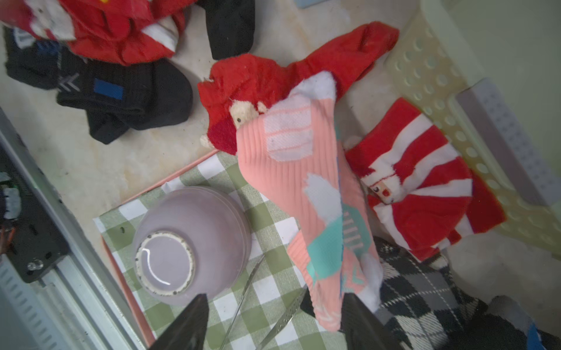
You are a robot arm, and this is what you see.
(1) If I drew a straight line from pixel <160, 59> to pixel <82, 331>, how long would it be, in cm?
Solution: 32.3
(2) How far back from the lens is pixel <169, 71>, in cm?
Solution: 20.7
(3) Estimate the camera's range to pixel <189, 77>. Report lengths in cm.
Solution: 21.4
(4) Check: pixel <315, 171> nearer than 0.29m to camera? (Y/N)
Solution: Y
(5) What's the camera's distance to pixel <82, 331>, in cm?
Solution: 24.7
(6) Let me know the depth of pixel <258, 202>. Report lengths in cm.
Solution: 20.3
